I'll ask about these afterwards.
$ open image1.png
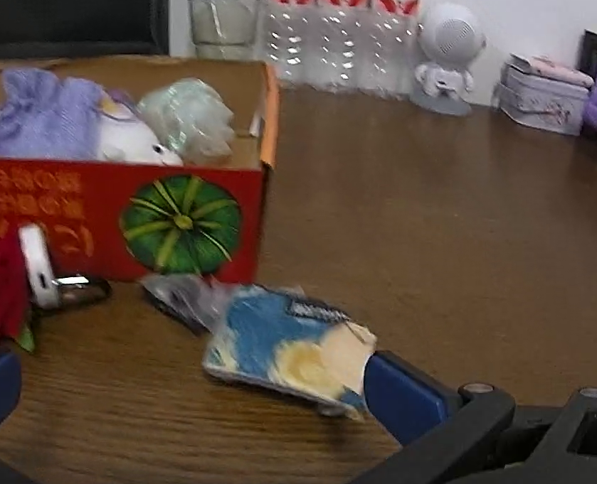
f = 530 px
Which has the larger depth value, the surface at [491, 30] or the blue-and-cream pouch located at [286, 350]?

The surface at [491, 30].

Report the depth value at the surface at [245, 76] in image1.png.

~43.1 centimetres.

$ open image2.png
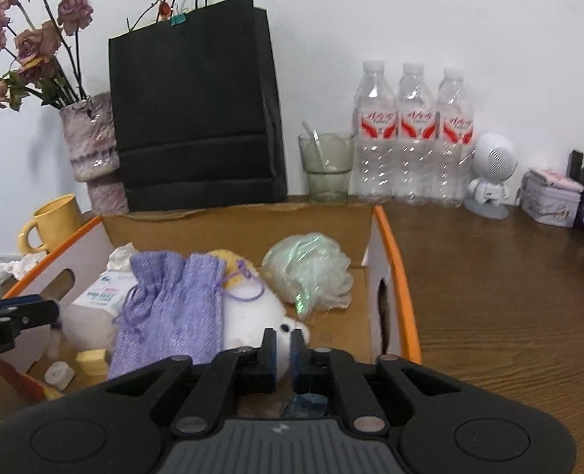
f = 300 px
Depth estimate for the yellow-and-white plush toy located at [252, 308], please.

~19.2 centimetres.

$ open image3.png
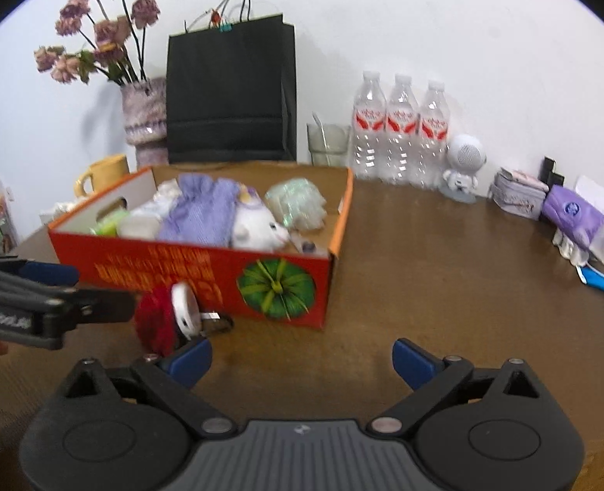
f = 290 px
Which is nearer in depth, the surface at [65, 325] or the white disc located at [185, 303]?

The surface at [65, 325].

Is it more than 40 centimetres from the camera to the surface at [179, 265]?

No.

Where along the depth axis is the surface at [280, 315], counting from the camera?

~21.9 centimetres.

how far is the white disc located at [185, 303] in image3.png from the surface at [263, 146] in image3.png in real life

~38.5 centimetres.

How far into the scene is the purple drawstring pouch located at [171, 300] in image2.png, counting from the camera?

~18.3 centimetres.

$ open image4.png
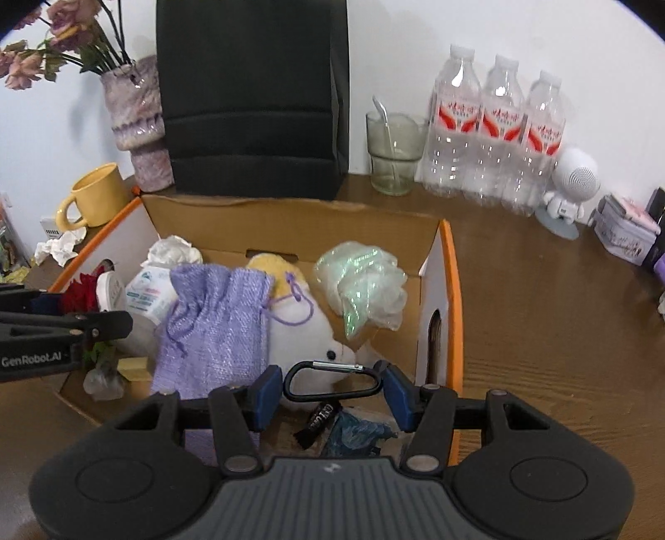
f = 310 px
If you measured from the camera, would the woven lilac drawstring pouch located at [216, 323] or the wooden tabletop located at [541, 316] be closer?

The woven lilac drawstring pouch.

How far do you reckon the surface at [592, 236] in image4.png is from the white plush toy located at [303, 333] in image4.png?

~50.6 centimetres.

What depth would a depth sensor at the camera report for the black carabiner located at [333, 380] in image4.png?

~19.5 centimetres.

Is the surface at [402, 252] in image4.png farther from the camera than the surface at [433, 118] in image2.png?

No.

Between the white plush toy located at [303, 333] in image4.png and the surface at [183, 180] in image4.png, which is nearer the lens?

The white plush toy located at [303, 333] in image4.png.

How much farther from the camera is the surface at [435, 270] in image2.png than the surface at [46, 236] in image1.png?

5.1 centimetres.

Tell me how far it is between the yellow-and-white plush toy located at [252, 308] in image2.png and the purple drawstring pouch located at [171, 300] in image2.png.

~5.4 centimetres.

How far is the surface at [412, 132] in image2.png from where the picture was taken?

~40.2 centimetres.

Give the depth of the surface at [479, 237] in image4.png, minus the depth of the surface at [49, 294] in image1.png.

13.0 centimetres.

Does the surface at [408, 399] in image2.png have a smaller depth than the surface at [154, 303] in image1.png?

Yes.

